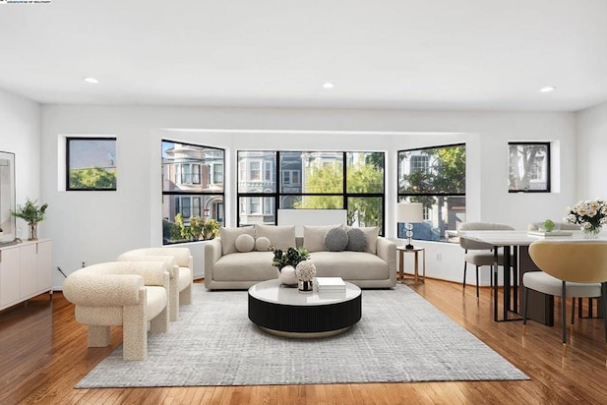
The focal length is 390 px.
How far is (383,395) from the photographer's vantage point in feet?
8.26

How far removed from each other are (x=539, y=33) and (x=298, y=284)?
3041mm

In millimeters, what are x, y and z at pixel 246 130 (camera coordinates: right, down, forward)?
(-829, -1049, 5711)

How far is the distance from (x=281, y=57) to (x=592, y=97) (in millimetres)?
4188

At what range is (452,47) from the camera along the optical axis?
11.2 ft

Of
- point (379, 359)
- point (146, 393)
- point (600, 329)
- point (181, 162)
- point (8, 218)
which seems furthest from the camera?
point (181, 162)

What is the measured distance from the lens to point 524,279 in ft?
11.8

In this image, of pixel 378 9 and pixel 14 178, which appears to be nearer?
pixel 378 9

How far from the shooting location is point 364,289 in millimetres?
5375

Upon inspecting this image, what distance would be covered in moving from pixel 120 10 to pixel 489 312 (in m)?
4.52

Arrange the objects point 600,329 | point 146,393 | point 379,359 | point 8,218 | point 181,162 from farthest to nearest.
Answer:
point 181,162
point 8,218
point 600,329
point 379,359
point 146,393

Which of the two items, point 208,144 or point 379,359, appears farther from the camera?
point 208,144

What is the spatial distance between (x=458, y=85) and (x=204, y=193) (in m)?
4.15

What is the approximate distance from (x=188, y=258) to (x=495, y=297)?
10.7ft

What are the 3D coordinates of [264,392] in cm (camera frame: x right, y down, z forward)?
(-26, 123, 255)

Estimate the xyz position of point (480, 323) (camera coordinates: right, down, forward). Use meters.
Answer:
(1.78, 1.22, 3.96)

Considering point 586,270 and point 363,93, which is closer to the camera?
point 586,270

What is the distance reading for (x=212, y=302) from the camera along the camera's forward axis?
15.5 ft

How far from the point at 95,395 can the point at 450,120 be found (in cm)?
542

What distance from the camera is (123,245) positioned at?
556cm

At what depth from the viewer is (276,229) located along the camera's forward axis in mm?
6018

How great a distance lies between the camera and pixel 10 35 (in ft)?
10.4

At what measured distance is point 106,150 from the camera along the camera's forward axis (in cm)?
572
